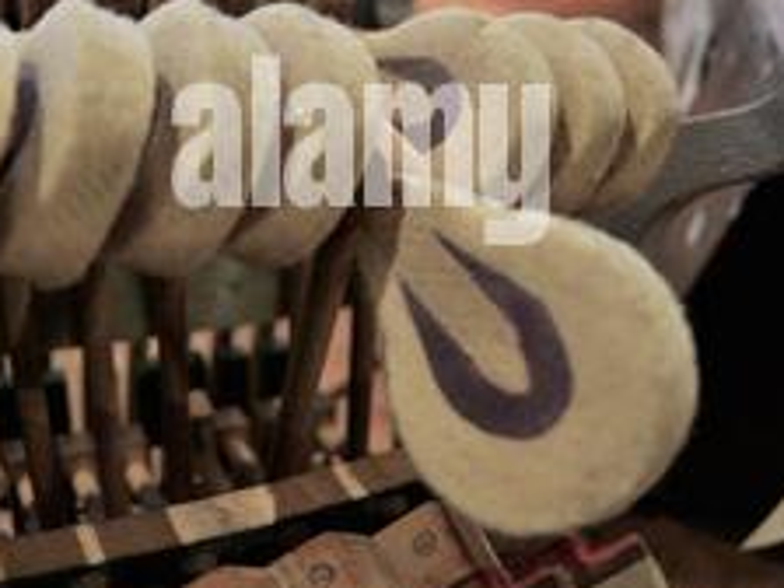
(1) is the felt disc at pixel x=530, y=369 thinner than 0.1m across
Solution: Yes.
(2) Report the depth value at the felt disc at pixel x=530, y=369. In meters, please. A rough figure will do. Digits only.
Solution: 0.26
